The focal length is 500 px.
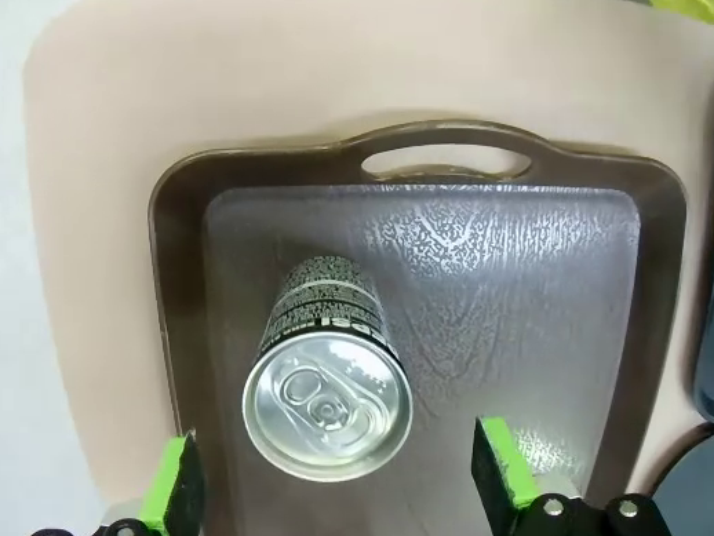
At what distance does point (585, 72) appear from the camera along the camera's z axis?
0.240m

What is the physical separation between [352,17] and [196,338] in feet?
0.601

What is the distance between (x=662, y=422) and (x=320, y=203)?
28.5 centimetres

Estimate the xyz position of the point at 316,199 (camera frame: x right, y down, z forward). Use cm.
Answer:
(-2.0, -3.4, 24.6)

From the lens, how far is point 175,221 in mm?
231

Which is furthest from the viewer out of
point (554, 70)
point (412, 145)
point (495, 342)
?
point (495, 342)

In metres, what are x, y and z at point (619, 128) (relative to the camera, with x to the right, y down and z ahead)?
(0.149, -0.079, 0.249)

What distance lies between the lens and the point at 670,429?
306mm

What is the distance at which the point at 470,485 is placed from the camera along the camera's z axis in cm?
29.8

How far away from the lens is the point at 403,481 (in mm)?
293

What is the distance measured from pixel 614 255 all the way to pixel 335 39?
194 mm

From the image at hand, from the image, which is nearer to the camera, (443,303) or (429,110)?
(429,110)

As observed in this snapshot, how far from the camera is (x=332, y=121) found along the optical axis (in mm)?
239

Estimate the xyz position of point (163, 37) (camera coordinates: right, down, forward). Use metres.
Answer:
(-0.096, -0.117, 0.221)

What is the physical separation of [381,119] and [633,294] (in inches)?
7.18

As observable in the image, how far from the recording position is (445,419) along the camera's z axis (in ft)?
0.927

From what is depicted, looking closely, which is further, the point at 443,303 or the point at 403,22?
the point at 443,303

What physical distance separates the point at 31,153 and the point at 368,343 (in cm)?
21.8

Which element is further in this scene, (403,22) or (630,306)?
(630,306)

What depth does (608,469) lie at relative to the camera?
0.297 metres

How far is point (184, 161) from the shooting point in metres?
0.214

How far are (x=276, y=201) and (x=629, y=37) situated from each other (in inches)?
8.66

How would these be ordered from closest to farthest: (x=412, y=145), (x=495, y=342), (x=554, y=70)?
(x=412, y=145), (x=554, y=70), (x=495, y=342)
